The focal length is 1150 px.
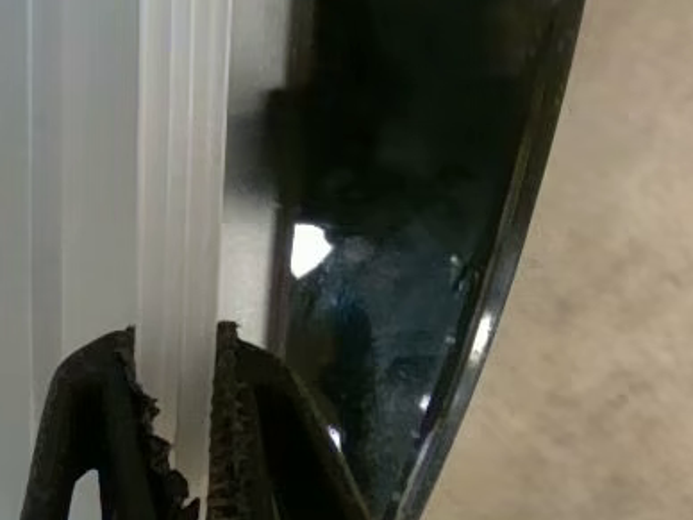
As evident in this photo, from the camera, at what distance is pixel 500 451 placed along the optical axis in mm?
720

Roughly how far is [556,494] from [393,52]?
0.535m

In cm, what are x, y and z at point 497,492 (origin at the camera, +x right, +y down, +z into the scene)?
(8.8, 14.1, 72.8)

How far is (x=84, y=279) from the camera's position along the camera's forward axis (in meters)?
0.159

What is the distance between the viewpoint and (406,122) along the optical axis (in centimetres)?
23.5

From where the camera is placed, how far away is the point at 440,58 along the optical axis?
0.757 ft

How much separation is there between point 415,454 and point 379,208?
0.175 feet

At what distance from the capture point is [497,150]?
233mm

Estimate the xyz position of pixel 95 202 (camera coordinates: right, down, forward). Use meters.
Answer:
(-0.034, -0.008, 0.157)

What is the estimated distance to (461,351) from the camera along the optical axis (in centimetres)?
24.4

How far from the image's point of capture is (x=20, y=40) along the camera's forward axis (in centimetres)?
15.5

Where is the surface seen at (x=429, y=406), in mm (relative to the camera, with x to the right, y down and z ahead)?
(16, 31, 248)

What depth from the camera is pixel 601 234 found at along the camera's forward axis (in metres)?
0.676

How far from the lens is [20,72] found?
15.6 centimetres
